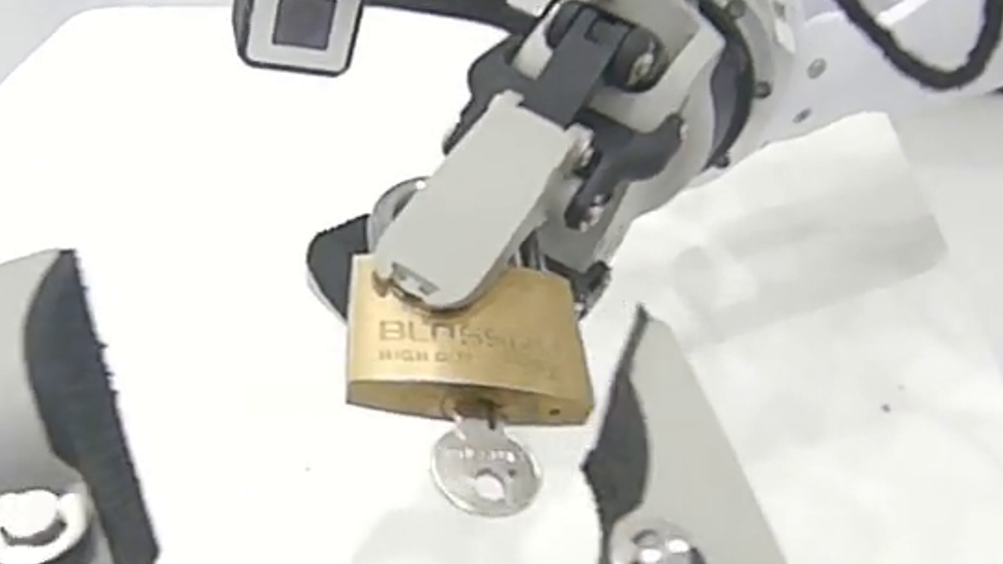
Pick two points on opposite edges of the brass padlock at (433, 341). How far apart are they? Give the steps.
True span ~ 4.5 cm
Endpoints: (348, 336), (585, 350)
Span in pixels = sqrt((585 - 348)**2 + (350 - 336)**2) = 237 px
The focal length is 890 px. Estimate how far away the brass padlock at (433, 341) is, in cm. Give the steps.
Depth = focal length * true span / span in pixels = 890 * 4.5 / 237 = 16.9 cm
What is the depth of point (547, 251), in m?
0.199
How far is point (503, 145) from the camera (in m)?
0.175
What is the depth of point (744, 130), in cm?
26.8
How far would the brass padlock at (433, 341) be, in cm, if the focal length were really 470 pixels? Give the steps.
Depth = focal length * true span / span in pixels = 470 * 4.5 / 237 = 8.9 cm
